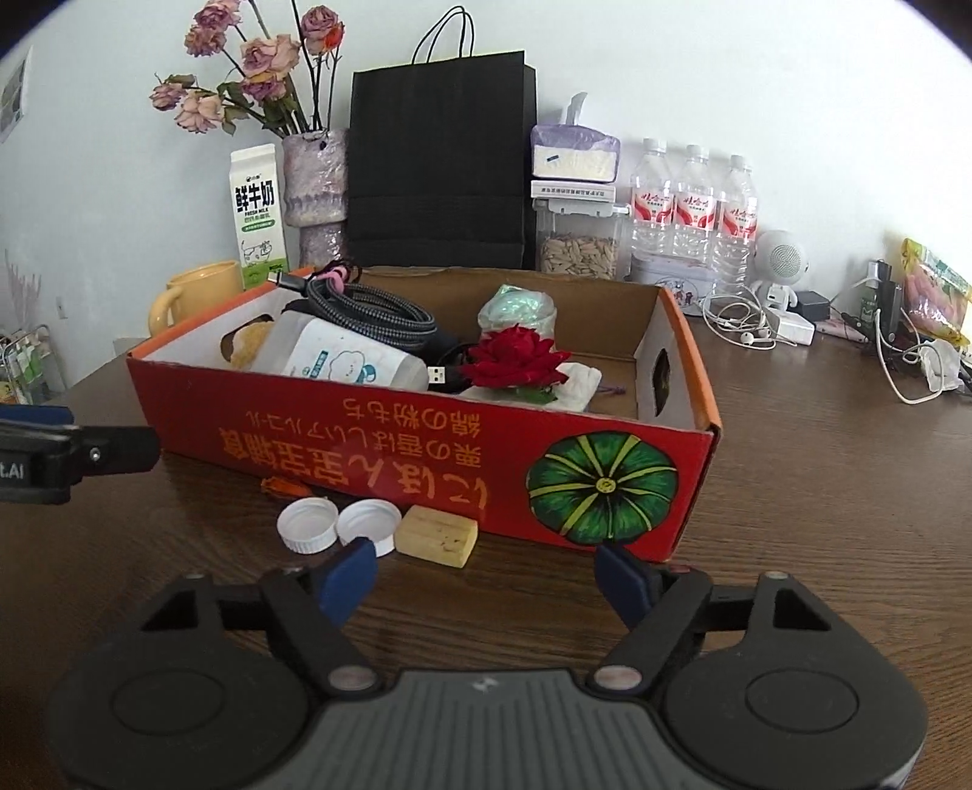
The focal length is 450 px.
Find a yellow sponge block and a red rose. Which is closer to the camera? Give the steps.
Yellow sponge block: pixel (433, 536), depth ≈ 19.0 cm
Red rose: pixel (511, 358), depth ≈ 24.5 cm
Comparison: 19.0 < 24.5
Answer: yellow sponge block
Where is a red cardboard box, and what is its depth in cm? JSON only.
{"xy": [619, 470], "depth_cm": 16.5}
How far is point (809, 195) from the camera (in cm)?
47.6
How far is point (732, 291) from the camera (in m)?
0.557
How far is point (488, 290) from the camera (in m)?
0.371
